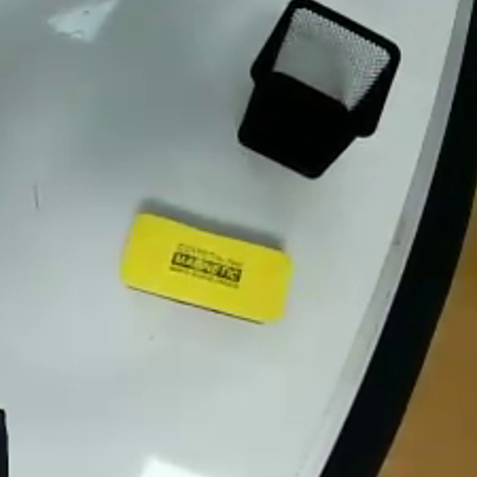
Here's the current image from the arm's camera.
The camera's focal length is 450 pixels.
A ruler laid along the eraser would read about 11 centimeters.
